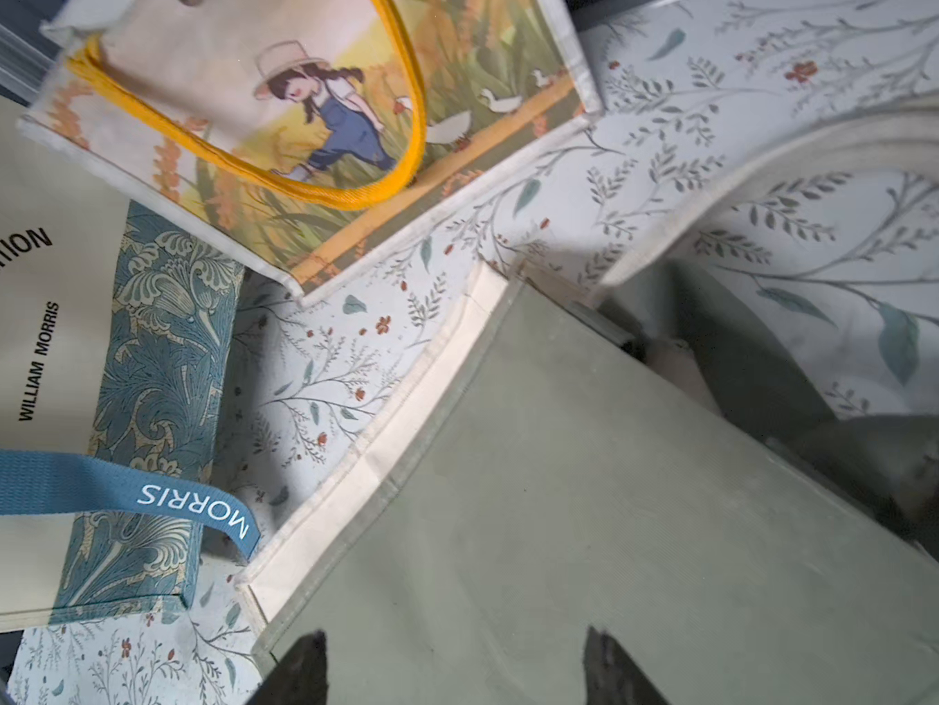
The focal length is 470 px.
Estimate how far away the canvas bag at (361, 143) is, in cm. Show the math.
True size ≈ 35.3 cm
Edge pixels: (43, 143), (551, 143)
Size in pixels = 551 - 43 = 508 px
Distance from the camera = focal length × true size / size in pixels = 470 × 35.3 / 508 = 32.7 cm
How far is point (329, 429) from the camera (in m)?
0.416
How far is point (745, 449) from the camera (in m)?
0.190
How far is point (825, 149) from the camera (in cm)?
24.5
